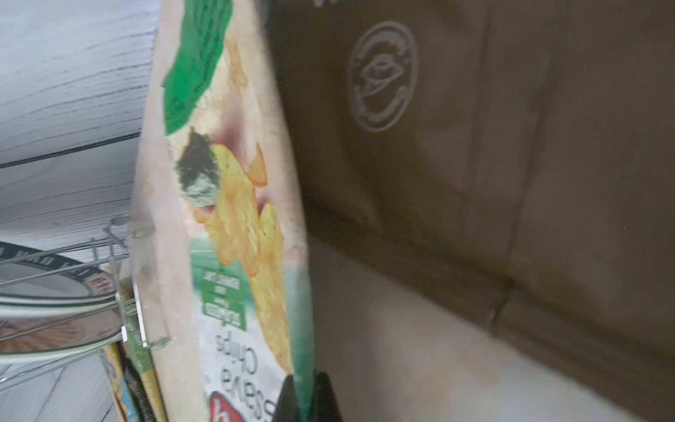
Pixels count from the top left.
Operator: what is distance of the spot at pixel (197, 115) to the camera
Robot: approximately 5.2 inches
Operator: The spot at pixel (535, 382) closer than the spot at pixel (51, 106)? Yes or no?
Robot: yes
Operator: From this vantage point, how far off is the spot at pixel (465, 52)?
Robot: approximately 2.7 inches
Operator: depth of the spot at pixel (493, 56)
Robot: approximately 2.6 inches
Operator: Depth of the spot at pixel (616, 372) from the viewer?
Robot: approximately 2.6 inches
